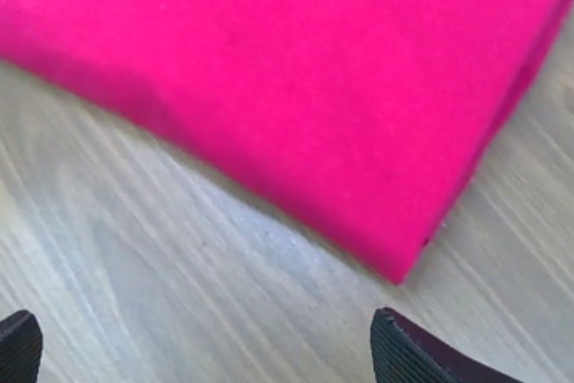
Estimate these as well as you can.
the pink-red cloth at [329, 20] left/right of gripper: Right.
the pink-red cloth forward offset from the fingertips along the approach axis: 20.3 cm.
